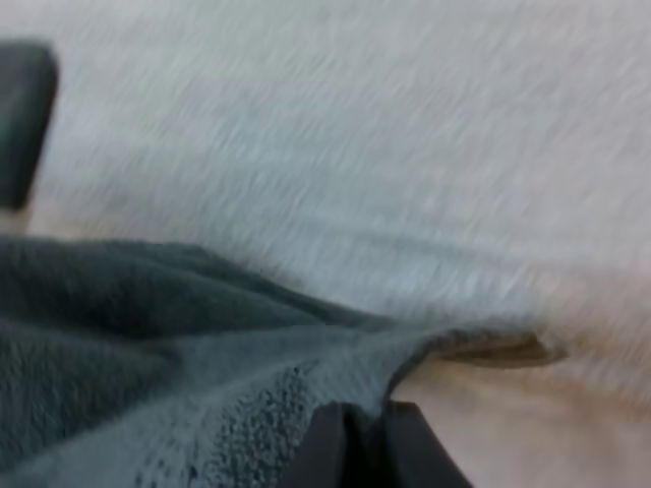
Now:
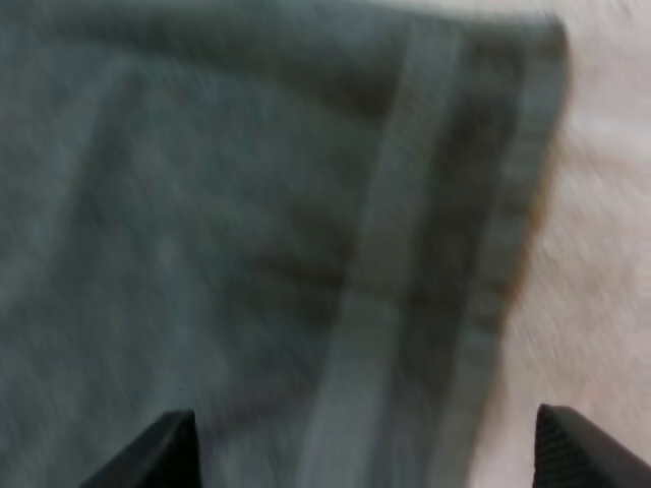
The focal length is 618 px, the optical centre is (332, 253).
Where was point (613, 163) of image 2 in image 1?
out of view
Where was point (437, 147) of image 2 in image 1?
out of view
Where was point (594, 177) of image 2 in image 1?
out of view
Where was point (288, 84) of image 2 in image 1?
out of view
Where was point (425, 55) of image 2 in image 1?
out of view
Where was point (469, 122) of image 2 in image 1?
out of view
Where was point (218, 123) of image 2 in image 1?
out of view
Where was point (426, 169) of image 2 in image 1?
out of view
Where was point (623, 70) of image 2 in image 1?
out of view
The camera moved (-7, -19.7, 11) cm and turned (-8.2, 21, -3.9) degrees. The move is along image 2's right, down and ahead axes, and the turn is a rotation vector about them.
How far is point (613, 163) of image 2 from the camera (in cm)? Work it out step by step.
Match in image 1: out of view, so can't triangulate
Depth ≈ 28.5 cm
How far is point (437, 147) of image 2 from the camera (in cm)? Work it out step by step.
Match in image 1: out of view, so can't triangulate
Depth ≈ 28.5 cm
